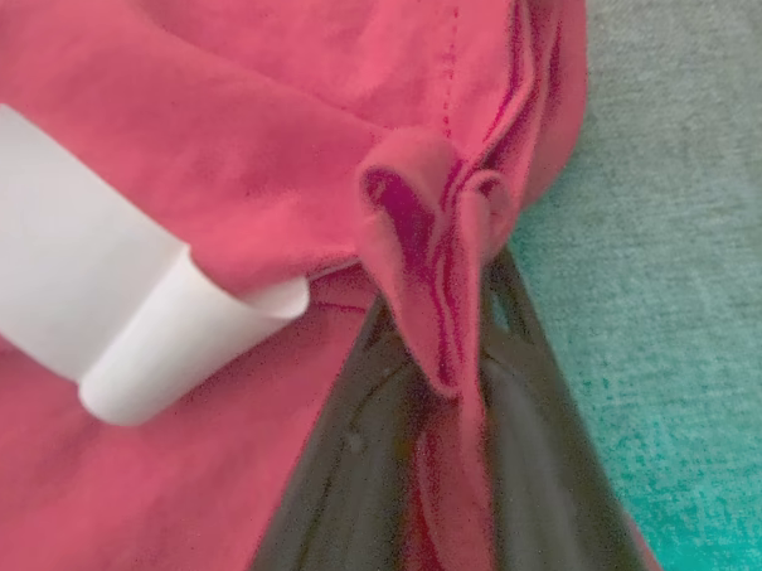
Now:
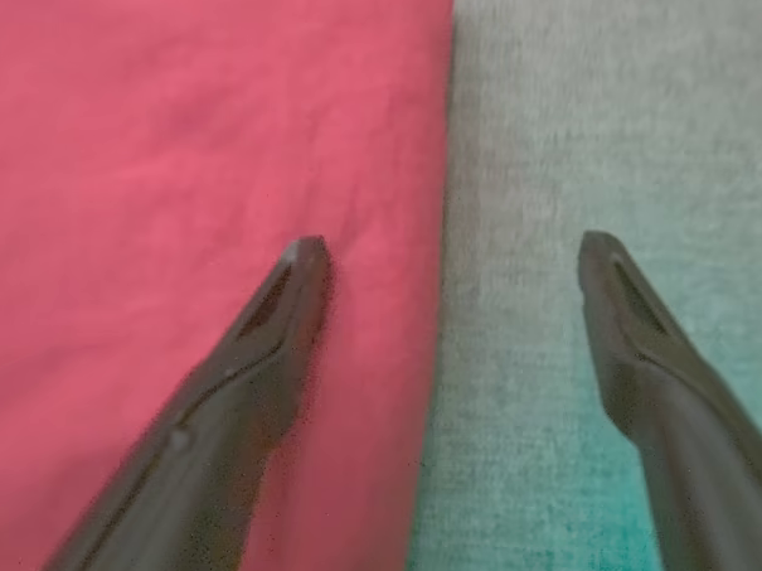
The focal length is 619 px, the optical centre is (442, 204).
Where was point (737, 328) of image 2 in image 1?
hidden
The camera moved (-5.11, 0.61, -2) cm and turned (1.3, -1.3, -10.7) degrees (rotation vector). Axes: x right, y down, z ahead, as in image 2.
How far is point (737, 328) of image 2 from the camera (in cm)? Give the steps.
Same point in image 1: hidden, so can't triangulate
Depth by eye ≈ 11.3 cm
